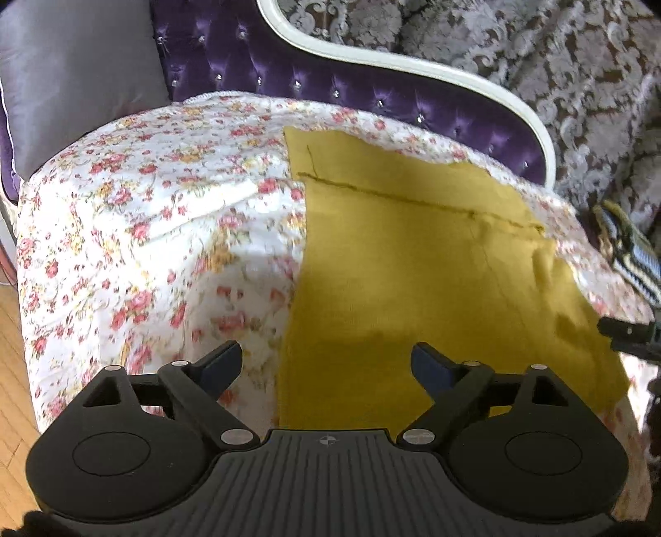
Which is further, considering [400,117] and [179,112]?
[400,117]

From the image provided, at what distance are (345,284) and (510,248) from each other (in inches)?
9.56

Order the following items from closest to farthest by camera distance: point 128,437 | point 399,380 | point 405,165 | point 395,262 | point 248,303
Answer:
point 128,437
point 399,380
point 248,303
point 395,262
point 405,165

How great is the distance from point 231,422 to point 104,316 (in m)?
0.253

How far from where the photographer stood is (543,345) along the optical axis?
8.86 inches

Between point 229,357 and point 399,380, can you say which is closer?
point 229,357

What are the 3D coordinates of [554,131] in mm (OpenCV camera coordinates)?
(591, -372, 567)

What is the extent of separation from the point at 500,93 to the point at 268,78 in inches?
21.29

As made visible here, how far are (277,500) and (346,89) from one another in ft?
2.346

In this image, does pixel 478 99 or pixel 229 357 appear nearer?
pixel 229 357

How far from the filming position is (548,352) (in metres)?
0.219

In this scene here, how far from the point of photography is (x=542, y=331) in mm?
238

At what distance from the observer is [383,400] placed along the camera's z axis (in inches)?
6.68

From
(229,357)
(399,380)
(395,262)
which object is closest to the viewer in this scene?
(229,357)

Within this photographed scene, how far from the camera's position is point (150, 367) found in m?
0.169

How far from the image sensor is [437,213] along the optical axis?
359 millimetres

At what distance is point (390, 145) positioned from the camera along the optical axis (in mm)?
518

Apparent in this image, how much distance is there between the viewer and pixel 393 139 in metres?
0.550

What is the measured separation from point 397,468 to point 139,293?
0.279m

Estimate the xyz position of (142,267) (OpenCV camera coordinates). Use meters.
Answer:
(-0.176, -0.007, 0.260)

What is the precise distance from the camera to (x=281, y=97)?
1.857ft

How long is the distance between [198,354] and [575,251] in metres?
0.602

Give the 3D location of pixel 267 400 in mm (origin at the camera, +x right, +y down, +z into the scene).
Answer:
(-32, 68, 157)
